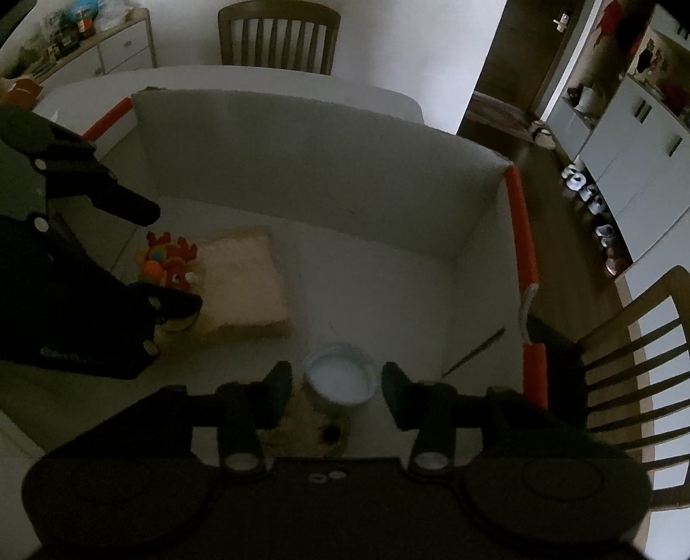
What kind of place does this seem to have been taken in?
It looks like the inside of a home, with a table, chairs, cabinets and shoes near a door.
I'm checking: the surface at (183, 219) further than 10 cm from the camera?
yep
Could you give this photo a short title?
Robot grippers over an open box
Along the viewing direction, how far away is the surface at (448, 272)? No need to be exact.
25 cm
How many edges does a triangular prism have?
Nine edges
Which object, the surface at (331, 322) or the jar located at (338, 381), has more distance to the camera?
the surface at (331, 322)
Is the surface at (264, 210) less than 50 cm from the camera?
yep
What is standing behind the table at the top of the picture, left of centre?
It's a wooden chair with a slatted back.
